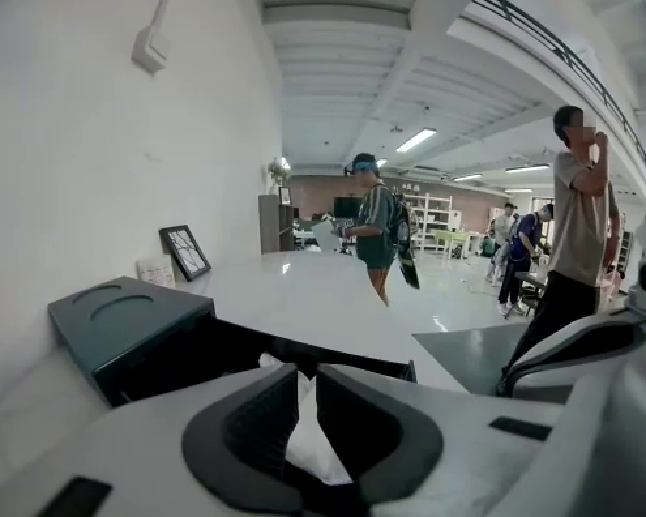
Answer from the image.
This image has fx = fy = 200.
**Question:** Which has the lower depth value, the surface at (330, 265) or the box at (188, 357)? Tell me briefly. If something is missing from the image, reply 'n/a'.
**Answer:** The box at (188, 357), by the look of it.

